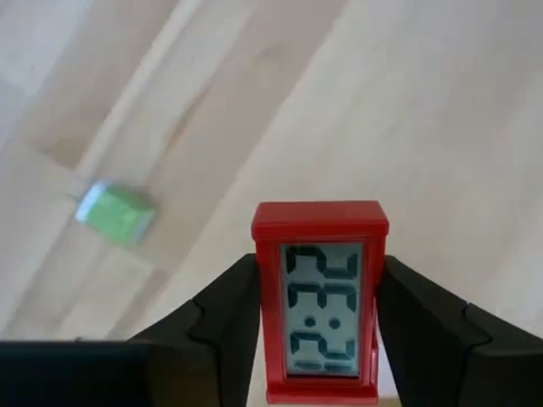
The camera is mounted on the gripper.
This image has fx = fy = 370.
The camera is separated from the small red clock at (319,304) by 97 mm.
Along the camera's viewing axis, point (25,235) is 247 mm out.
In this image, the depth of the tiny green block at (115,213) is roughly 218 mm.
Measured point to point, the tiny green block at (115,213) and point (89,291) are 69 mm apart.
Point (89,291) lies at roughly 248 mm from the camera.
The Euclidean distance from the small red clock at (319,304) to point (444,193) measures 185 mm.
